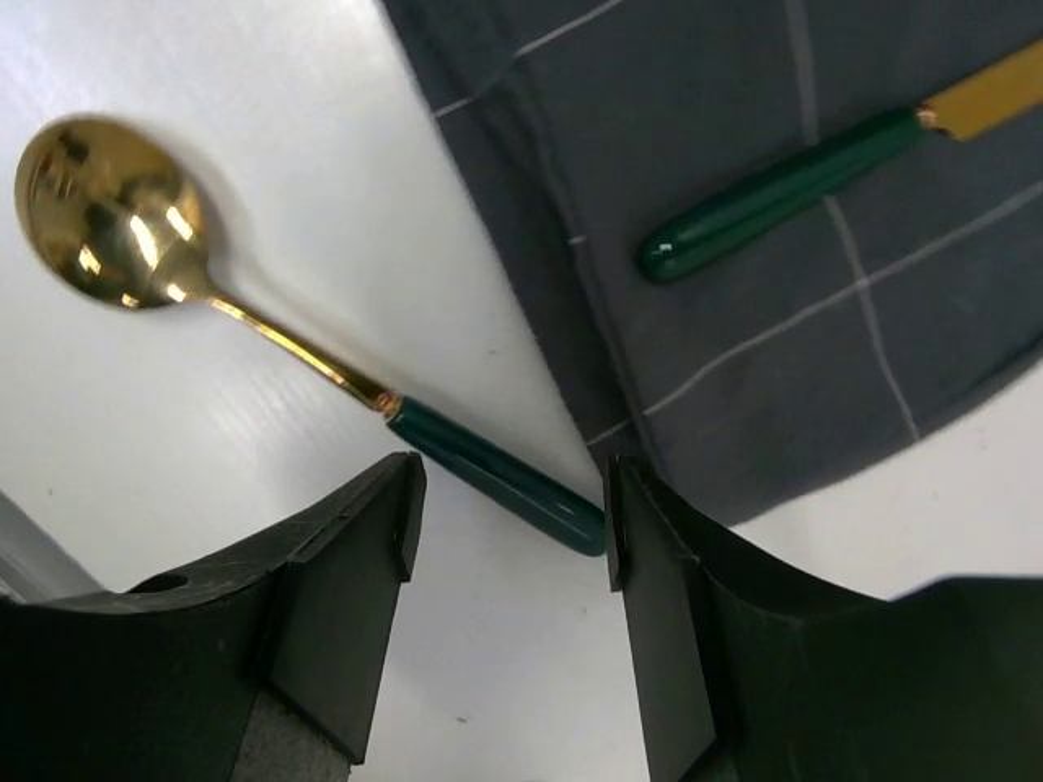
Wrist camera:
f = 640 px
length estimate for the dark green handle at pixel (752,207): 8 cm
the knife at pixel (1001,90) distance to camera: 17 cm
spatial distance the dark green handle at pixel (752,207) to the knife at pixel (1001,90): 7 cm
